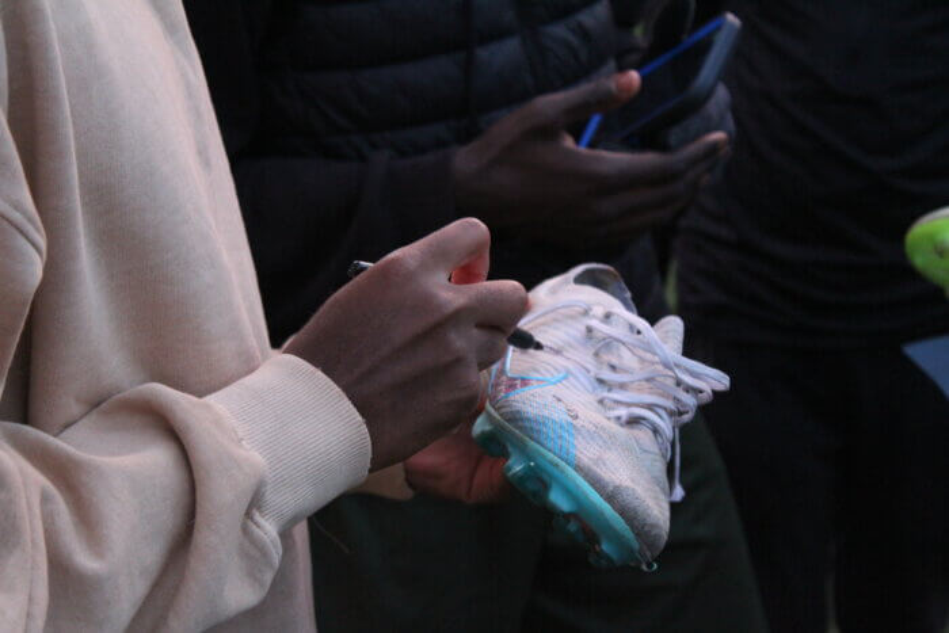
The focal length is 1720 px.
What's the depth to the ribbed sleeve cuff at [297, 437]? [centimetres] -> 91.2 centimeters
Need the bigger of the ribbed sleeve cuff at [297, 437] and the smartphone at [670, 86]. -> the smartphone
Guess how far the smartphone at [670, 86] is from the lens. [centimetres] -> 146.5 centimeters
